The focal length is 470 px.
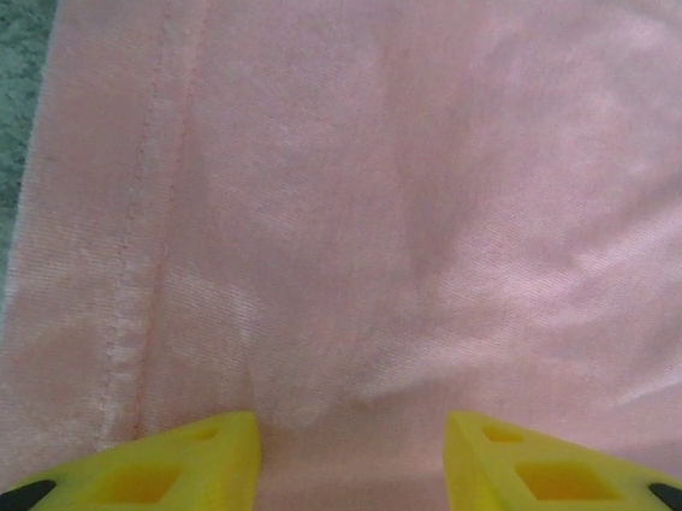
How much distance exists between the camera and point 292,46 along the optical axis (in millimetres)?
92

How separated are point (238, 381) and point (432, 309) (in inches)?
1.72

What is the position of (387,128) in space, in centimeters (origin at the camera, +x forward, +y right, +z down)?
(9.8, 1.0, -2.6)

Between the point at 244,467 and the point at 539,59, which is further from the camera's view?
the point at 539,59

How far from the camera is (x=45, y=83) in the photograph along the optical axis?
0.080m

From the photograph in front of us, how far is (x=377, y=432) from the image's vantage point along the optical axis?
10.1cm

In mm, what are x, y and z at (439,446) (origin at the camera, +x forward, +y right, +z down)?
(106, 22, 43)

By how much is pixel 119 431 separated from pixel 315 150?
2.55 inches

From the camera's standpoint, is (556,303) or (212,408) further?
(556,303)

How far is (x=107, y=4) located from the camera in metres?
0.082

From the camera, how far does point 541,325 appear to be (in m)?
0.112

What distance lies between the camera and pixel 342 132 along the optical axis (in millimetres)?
95

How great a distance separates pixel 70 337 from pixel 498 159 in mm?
94

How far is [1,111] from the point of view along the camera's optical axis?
79 mm

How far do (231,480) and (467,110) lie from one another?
86 millimetres

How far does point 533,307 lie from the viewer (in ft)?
0.364

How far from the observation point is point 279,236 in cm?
9.3

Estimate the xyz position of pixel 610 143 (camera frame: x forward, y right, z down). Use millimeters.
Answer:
(115, 66, -27)

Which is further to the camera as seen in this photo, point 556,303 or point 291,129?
point 556,303

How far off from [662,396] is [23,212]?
154mm

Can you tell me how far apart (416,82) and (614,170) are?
0.056 metres
